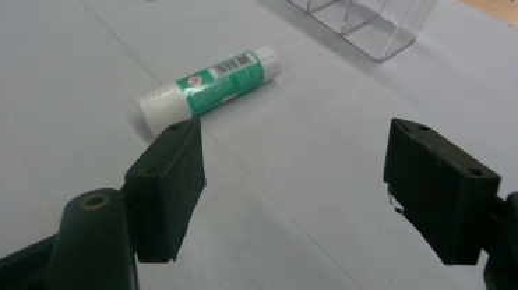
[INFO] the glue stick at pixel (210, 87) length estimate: 9.8 cm
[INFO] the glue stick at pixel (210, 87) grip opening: 2.5 cm
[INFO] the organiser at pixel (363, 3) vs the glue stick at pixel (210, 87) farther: the organiser
